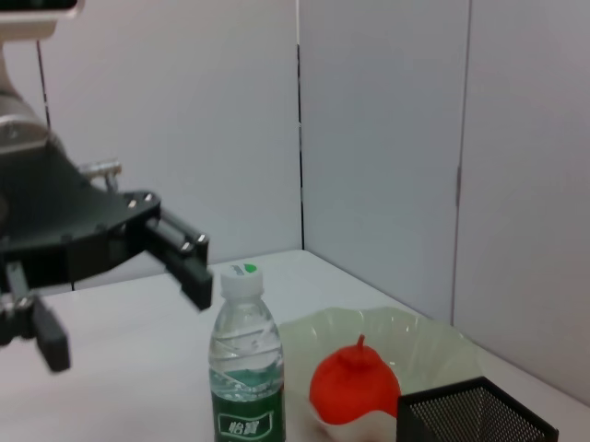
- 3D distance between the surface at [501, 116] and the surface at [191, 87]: 0.495 meters.
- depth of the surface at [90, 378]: 0.622 meters.
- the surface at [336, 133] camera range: 0.879 meters.
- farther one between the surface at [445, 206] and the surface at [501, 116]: The surface at [445, 206].
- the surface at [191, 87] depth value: 0.884 meters.
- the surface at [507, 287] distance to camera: 0.614 meters.
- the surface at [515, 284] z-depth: 0.604 meters.
